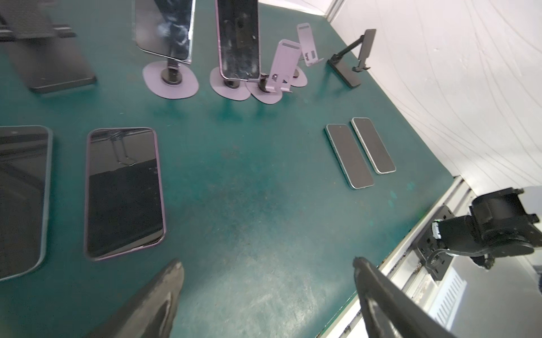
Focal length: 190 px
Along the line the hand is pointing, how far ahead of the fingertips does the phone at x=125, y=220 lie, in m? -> 0.105m.
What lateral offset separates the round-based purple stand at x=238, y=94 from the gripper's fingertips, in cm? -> Left: 5.2cm.
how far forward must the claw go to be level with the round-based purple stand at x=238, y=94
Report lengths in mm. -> 331mm.
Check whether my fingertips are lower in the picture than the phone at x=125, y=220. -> Yes.
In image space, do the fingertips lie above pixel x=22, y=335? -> Yes.
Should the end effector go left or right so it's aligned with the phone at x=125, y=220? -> Left.
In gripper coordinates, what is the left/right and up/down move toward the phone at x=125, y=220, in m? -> Left: 0.158m; down: 0.063m.
